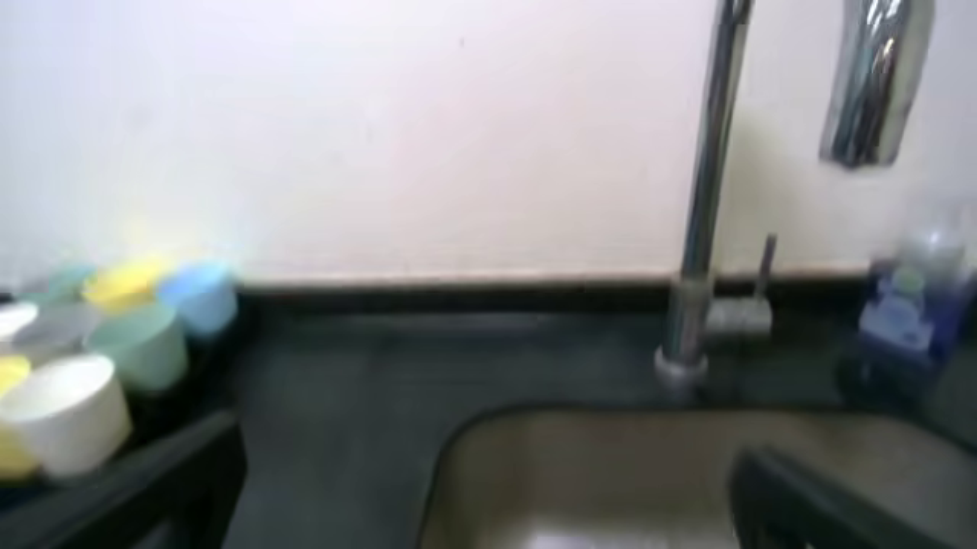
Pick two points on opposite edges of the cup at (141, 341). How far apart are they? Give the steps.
Physical span ≈ 8.8 cm
Edge pixels: (116, 315), (179, 380)
Apparent span = √((179 - 116)² + (380 - 315)²) = 91 px
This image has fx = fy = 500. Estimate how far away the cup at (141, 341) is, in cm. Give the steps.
Depth = focal length · physical span / apparent span = 500 · 8.8 / 91 = 48.4 cm
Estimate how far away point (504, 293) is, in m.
0.519
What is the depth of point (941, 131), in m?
0.421
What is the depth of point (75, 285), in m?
0.521
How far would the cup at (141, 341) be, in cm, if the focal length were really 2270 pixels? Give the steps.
Depth = focal length · physical span / apparent span = 2270 · 8.8 / 91 = 219.5 cm
